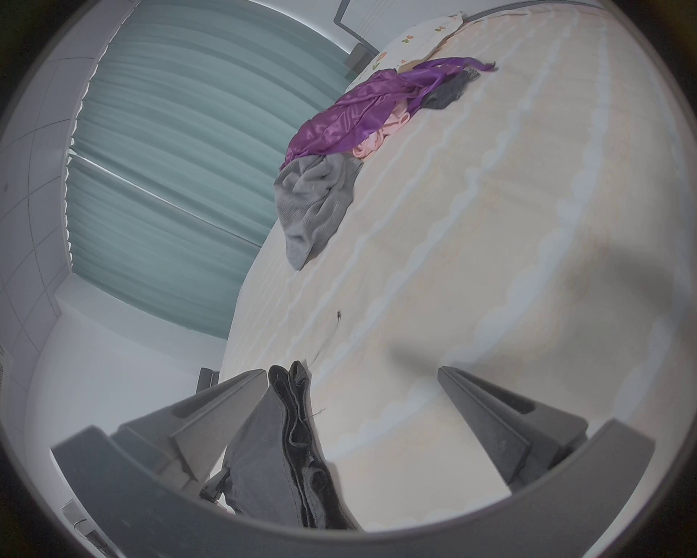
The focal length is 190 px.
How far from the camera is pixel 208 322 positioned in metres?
2.04

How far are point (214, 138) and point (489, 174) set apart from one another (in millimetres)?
1670

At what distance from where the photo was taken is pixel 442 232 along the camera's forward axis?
0.14m

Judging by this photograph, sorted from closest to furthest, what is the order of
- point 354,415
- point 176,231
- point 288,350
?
point 354,415 → point 288,350 → point 176,231

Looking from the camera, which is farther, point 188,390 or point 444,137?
point 188,390

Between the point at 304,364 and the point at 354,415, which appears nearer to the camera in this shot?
the point at 354,415

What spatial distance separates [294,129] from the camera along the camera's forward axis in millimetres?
1114

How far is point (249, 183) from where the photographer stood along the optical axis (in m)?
1.27

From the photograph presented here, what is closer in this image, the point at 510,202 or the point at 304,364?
the point at 510,202

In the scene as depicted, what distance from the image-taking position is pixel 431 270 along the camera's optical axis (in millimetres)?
132

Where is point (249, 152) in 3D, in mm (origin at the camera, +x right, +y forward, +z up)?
(-727, 1127, 938)

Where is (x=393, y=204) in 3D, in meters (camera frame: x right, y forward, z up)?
(0.051, 0.199, 0.084)

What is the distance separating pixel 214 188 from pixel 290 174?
1.42 meters

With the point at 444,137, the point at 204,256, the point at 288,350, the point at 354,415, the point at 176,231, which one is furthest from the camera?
the point at 204,256

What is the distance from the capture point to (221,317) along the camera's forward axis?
2.03m

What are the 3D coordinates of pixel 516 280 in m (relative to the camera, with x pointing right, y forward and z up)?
(0.093, 0.082, -0.001)

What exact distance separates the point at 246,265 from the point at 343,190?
1.69m

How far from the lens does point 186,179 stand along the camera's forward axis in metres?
1.08

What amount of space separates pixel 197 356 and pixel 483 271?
286.1 cm

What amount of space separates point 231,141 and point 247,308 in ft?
4.05

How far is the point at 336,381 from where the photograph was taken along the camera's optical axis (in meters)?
0.17

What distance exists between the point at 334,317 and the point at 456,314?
0.13 metres

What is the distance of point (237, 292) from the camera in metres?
1.86
